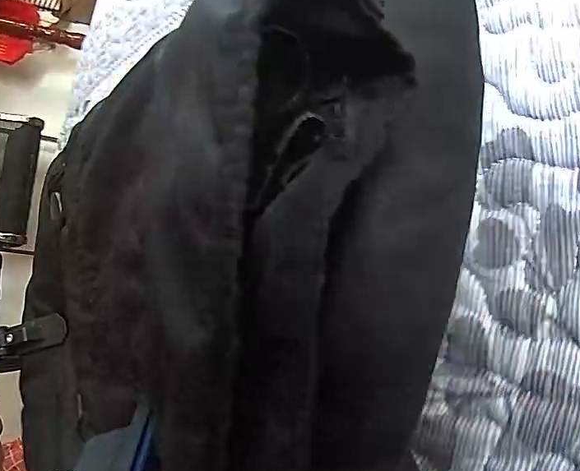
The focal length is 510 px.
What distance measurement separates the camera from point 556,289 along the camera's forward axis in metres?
0.123

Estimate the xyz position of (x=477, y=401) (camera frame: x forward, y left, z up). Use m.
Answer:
(0.135, -0.056, -0.047)

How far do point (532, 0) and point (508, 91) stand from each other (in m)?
0.035

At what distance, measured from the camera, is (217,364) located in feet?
0.301

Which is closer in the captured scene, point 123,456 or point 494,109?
point 123,456

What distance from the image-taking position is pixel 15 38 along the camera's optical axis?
1819mm

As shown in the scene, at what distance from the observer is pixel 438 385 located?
0.482 feet

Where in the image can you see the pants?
(302,191)

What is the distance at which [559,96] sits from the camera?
13.2 centimetres

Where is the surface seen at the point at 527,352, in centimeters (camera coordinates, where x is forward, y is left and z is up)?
(12.6, -6.6, -3.1)

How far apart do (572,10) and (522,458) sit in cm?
13.4

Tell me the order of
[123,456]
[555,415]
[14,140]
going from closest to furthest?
[123,456] < [555,415] < [14,140]

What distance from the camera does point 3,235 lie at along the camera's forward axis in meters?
1.638

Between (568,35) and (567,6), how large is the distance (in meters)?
0.011

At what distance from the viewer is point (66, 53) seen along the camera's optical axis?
218.6cm

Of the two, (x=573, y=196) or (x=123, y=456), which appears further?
(x=573, y=196)

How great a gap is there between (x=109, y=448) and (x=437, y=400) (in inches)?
3.89

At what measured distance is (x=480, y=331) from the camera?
140 millimetres
